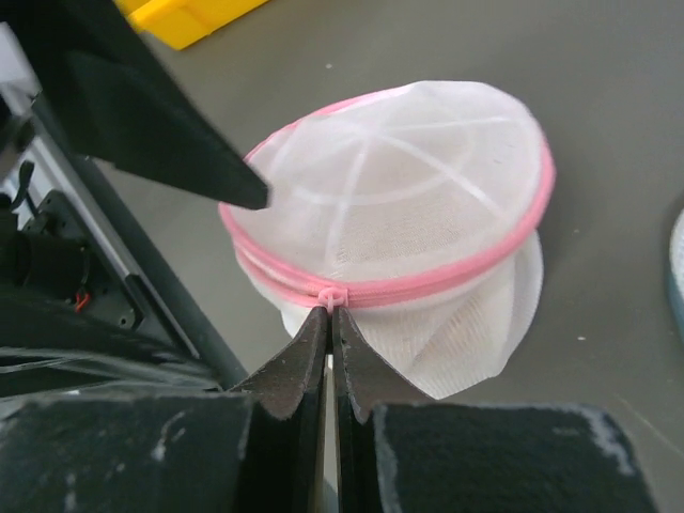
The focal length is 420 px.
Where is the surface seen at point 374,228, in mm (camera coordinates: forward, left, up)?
(157, -12, 12)

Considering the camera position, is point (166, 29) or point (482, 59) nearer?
point (482, 59)

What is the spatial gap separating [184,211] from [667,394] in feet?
1.25

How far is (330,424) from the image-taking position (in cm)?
8.7

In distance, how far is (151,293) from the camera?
39.1 cm

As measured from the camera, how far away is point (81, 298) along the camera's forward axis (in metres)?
0.40

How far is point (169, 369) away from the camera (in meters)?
0.11

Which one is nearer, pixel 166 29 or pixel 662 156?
pixel 662 156

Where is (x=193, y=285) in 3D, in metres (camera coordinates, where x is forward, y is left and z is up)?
(0.369, 0.131, -0.023)

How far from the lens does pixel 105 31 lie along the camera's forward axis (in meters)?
0.11

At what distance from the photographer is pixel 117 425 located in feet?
0.10

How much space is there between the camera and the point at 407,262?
149 mm

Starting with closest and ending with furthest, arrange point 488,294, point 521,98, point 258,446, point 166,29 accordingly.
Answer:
point 258,446 → point 488,294 → point 521,98 → point 166,29

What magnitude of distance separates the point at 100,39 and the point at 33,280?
333 mm

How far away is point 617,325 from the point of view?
0.804ft

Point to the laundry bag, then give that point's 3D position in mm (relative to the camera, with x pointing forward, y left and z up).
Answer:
(395,203), at (160, -21, 22)

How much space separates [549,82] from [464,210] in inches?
7.19

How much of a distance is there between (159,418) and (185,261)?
0.37 m
